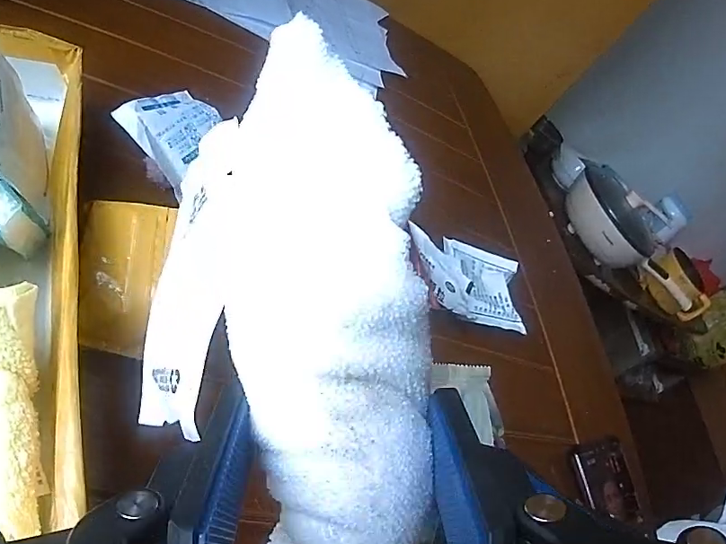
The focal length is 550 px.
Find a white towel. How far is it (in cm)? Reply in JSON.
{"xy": [328, 335], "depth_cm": 10.9}
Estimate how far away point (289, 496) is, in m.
0.102
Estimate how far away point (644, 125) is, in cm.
165.0
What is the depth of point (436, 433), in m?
0.108
